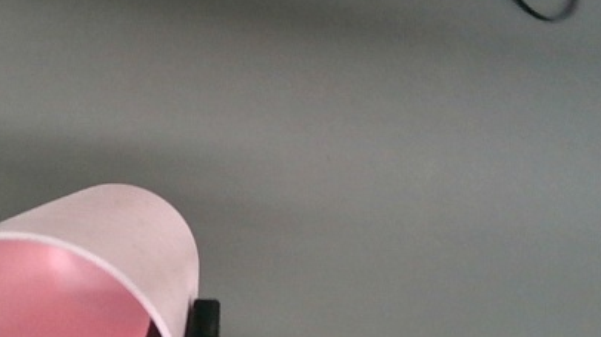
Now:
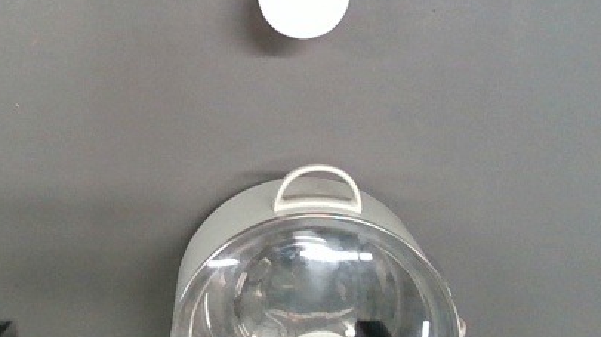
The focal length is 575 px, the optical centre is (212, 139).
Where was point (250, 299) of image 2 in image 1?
out of view
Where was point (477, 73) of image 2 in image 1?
[372, 233]
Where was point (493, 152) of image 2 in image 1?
[384, 324]
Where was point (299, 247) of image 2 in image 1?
out of view
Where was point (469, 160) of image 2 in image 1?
[356, 329]
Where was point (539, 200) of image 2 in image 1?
out of view
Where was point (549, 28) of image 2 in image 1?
[459, 192]
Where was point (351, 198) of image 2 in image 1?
out of view
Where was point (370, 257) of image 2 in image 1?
out of view
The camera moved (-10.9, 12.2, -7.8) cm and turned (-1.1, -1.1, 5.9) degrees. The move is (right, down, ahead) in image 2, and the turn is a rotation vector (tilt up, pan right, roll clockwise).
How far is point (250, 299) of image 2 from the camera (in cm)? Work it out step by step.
In image 1: out of view, so can't triangulate
Depth ~ 57.4 cm
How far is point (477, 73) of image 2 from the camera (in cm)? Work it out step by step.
In image 1: (372, 233)
Lens distortion: small
With the camera's turn undone = (372, 233) rotated by (1.1, 1.1, -5.9) degrees = (392, 205)
Parallax in y = 205 - 73 = 132 px
Pixels from centre = 205 - 139 = 66 px
Depth = (focal length * move down - pixels from centre * move ahead) / parallax = (575 * 12.2 - 66 * (-7.8)) / 132 = (7015 - (-514.8)) / 132 = 7529.8 / 132 = 57.0 cm
